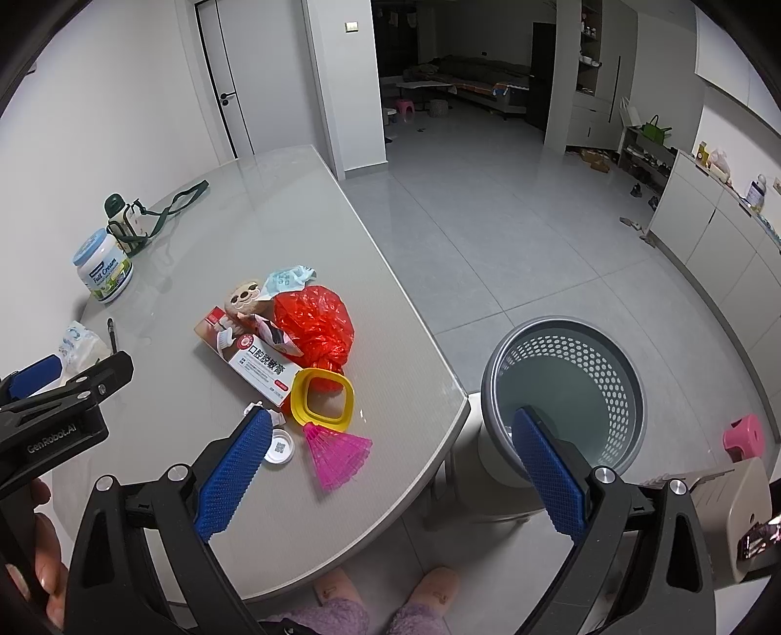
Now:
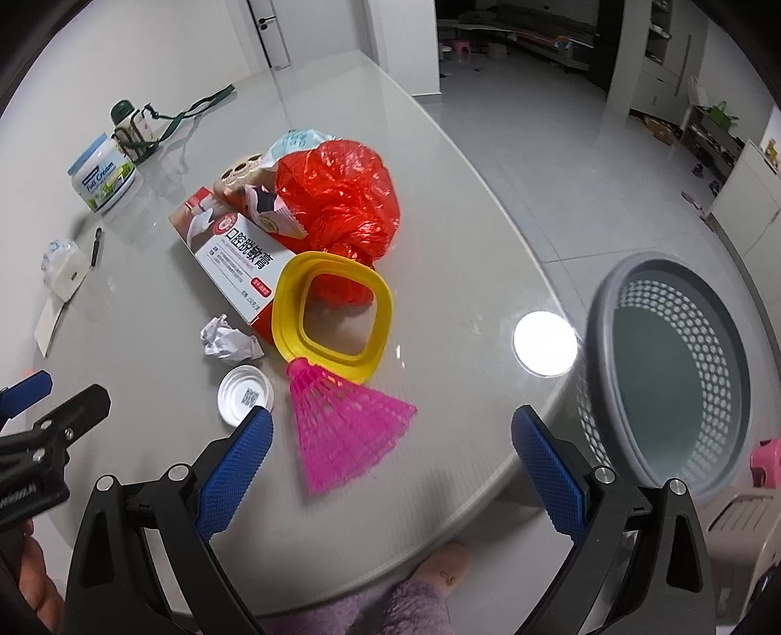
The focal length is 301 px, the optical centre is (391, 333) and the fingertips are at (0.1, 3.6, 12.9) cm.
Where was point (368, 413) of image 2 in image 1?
[347, 447]
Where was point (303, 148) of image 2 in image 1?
[288, 288]
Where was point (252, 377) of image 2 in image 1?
[280, 435]
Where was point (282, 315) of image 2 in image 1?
[295, 400]
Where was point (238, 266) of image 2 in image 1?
[263, 372]
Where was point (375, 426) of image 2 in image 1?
[352, 453]
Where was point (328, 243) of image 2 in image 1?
[316, 359]
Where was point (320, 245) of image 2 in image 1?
[312, 360]
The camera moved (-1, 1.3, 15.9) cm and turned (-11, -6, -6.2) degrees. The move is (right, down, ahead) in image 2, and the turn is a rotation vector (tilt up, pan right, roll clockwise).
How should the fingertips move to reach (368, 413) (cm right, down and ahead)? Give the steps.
In image 1: (347, 447)
Lens distortion: too large to triangulate
Estimated depth ≈ 14.8 cm
Right of the camera = (x - centre x) × depth / focal length = (368 - 391) × 14.8 / 301 = -1.1 cm
Down from the camera = (y - centre y) × depth / focal length = (413 - 333) × 14.8 / 301 = 3.9 cm
From the fingertips = (right, down, depth) - fingertips = (-1.1, 3.9, 14.8) - (0.1, 3.6, 12.9) = (-1.2, 0.3, 1.9) cm
Between the fingers? no
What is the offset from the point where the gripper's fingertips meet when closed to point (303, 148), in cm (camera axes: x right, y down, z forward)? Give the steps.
In image 1: (288, 288)
Lens distortion: too large to triangulate
Estimated depth ≈ 21.8 cm
Right of the camera ≈ -7.7 cm
Down from the camera ≈ -16.1 cm
From the fingertips = (right, down, depth) - fingertips = (-7.7, -16.1, 21.8) - (0.1, 3.6, 12.9) = (-7.8, -19.7, 8.9) cm
Between the fingers? no
